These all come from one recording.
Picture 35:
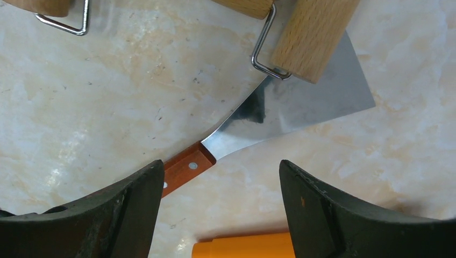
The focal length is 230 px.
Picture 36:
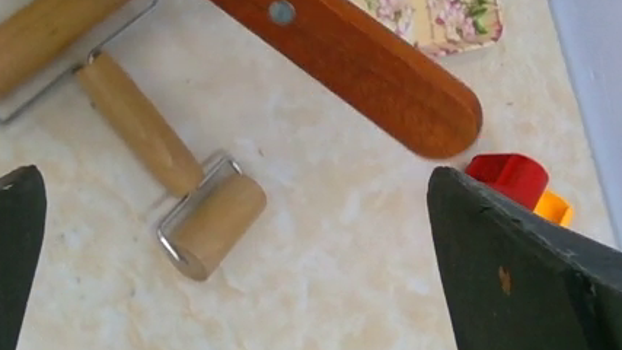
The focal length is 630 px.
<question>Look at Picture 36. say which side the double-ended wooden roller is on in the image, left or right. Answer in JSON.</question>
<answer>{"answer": "left"}</answer>
